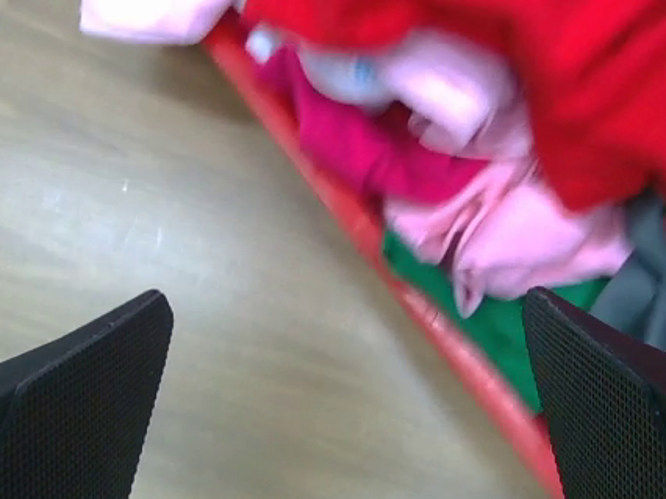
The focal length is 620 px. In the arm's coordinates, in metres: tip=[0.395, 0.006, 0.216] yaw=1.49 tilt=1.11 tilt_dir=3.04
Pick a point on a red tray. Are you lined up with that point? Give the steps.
Red tray: pixel (521, 426)
Where the gripper would land if lowered straight down: (343, 344)
Offset right in the image ≈ 0.076 m
Offset up in the image ≈ -0.040 m
Image right, in the arm's axes = (cos(yaw), sin(yaw)) = (cos(1.49), sin(1.49)) = (0.081, 0.997)
Image up, in the arm's axes = (-sin(yaw), cos(yaw)) = (-0.997, 0.081)
Move = offset right × image right + offset up × image up = 0.076 × (0.081, 0.997) + (-0.040) × (-0.997, 0.081) = (0.046, 0.073) m
Target = tip + move = (0.395, 0.006) + (0.046, 0.073) = (0.441, 0.079) m
Length of the move = √(0.046² + 0.073²) = 0.086 m
Lined up (within 0.02 m)? 0.086 ≥ 0.02, so no
